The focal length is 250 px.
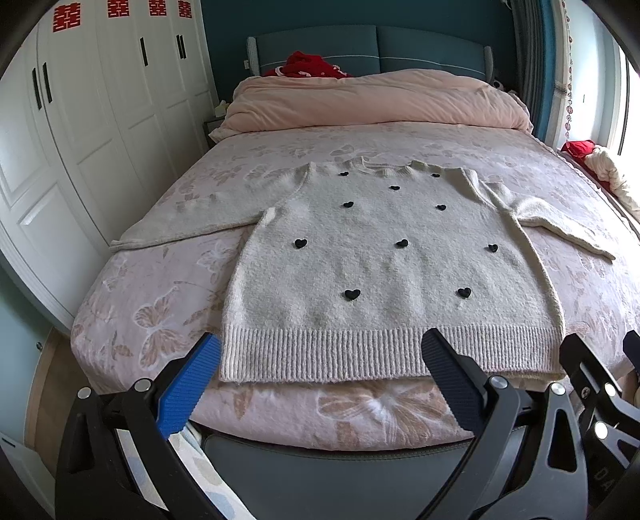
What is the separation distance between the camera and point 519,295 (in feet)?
0.894

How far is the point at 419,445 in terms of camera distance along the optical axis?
0.663ft

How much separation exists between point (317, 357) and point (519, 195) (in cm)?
63.5

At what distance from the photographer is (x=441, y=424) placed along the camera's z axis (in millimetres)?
202

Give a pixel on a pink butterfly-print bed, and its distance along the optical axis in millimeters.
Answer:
(152, 320), 309 millimeters

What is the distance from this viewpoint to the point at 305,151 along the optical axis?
724 millimetres

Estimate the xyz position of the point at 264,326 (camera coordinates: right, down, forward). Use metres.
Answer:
(-0.067, 0.080, 0.288)

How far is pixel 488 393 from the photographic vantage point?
0.060 metres

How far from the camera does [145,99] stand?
0.937 meters

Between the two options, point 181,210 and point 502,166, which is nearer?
point 181,210

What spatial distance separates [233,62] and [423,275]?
2261 millimetres

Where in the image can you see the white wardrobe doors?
(92, 132)

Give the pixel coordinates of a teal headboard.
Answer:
(432, 48)

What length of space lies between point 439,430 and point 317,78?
148.0cm

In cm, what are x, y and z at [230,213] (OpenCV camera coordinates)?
(-18.5, -10.0, 48.5)

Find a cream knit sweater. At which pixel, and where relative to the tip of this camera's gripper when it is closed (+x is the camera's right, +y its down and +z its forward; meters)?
(383, 256), offset (0.096, -0.042, 0.228)

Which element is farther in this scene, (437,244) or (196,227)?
(196,227)

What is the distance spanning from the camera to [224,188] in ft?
1.932

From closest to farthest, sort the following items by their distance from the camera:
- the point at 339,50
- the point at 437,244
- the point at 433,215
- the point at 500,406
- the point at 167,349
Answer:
the point at 500,406, the point at 167,349, the point at 437,244, the point at 433,215, the point at 339,50

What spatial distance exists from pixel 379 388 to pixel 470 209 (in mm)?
394

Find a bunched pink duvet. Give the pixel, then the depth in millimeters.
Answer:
[376, 100], 886 millimeters

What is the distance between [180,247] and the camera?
1.417 feet
